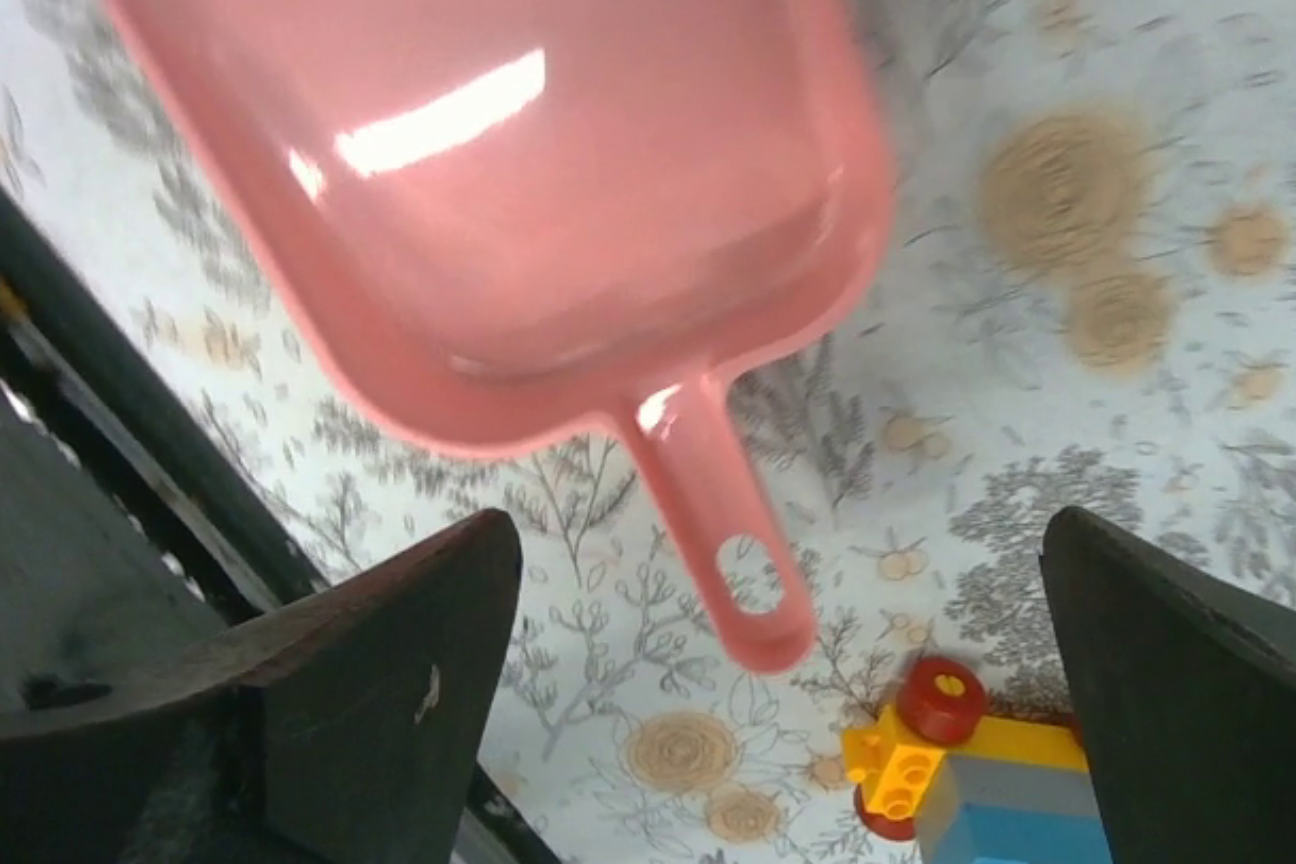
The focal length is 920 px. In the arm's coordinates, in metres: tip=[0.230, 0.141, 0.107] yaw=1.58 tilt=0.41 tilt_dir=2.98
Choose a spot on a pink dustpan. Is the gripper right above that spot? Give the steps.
Pink dustpan: at (522, 107)
Spot straight below the gripper: (754, 316)
Error right in the picture ~ -0.054 m
Error up in the picture ~ 0.051 m
Picture right, in the arm's axes = (cos(yaw), sin(yaw)) = (cos(1.58), sin(1.58)) = (-0.009, 1.000)
Picture up, in the arm's axes = (-sin(yaw), cos(yaw)) = (-1.000, -0.009)
Move = error right * picture right + error up * picture up = -0.054 * (-0.009, 1.000) + 0.051 * (-1.000, -0.009) = (-0.051, -0.054) m
New position = tip + move = (0.230, 0.141) + (-0.051, -0.054) = (0.179, 0.087) m
Distance to move = sqrt((-0.051)**2 + (-0.054)**2) = 0.074 m
Lined up (within 0.02 m)? 0.074 >= 0.02, so no
